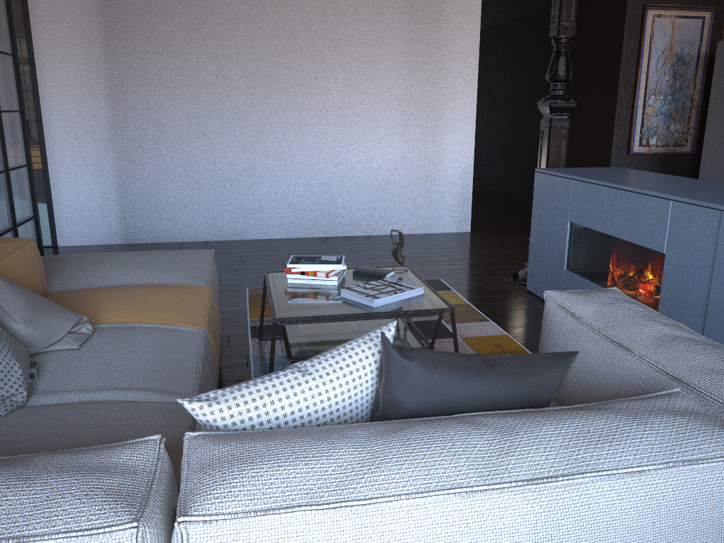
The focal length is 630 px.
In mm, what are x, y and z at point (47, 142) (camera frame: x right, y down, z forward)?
(-2740, -1160, 5466)

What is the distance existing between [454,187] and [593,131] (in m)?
1.82

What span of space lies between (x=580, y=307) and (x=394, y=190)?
14.5 ft

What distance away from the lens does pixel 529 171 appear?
8.36 meters

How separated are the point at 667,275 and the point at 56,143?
195 inches

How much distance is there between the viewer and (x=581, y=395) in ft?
5.48

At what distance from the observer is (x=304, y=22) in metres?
5.62

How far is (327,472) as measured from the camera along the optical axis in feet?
3.29

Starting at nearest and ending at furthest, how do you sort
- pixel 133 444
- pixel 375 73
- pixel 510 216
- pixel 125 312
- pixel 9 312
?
pixel 133 444, pixel 9 312, pixel 125 312, pixel 375 73, pixel 510 216

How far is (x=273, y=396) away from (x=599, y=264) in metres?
2.72

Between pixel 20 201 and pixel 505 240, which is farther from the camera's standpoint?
pixel 505 240

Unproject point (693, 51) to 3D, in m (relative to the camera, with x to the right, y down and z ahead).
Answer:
(3.35, -2.26, 6.35)

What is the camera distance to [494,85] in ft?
30.7

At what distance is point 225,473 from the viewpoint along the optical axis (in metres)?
0.98

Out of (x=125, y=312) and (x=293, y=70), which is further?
(x=293, y=70)

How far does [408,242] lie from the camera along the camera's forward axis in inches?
232

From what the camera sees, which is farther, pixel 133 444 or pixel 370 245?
pixel 370 245

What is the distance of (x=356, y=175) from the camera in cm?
606

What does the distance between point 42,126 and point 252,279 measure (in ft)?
8.22

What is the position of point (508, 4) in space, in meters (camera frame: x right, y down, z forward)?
(1.73, -3.21, 7.43)

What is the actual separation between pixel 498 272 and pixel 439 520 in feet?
13.1

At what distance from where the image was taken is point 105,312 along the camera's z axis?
2.55 m

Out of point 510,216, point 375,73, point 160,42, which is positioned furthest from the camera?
point 510,216
